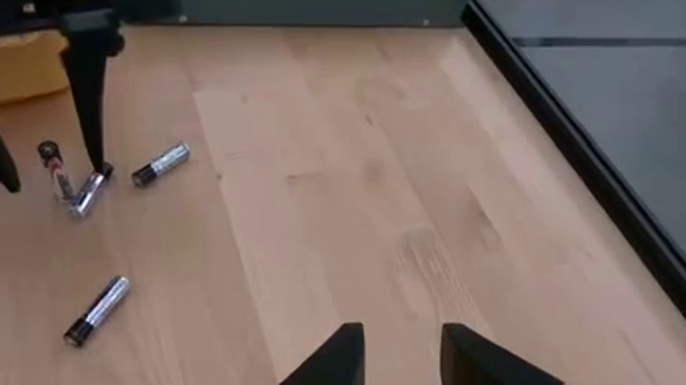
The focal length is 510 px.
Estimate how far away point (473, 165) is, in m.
0.42
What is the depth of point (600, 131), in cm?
202.2
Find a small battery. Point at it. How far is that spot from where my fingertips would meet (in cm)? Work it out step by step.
Where the fingertips would meet: pixel (404, 342), depth ≈ 10.9 cm
Small battery: pixel (175, 156), depth ≈ 34.3 cm
Ahead = object depth − fingertip depth = 34.3 − 10.9 = 23.4 cm
Right of the fingertips ≈ -13.2 cm
Down from the fingertips ≈ -8.5 cm
Straight-line distance = √(ahead² + right² + down²) = √(23.4² + (-13.2)² + (-8.5)²) = 28.2 cm
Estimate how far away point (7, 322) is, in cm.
26.3
